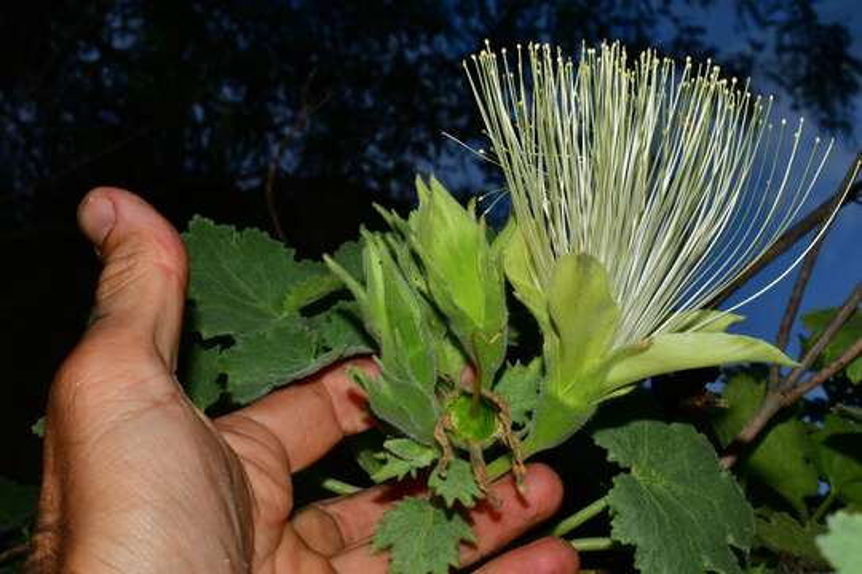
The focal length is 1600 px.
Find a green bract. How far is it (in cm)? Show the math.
Position in the image: (462, 275)
Edge pixels: (420, 179), (492, 380)
Size in the image = √((492 - 420)² + (380 - 179)²) = 214 px
Actual size ≈ 6.0 cm
Distance from the camera = focal length · actual size / size in the image = 1600 · 6.0 / 214 = 44.9 cm
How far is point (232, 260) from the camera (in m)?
0.555
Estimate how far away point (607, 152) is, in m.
0.461
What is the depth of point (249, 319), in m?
0.538
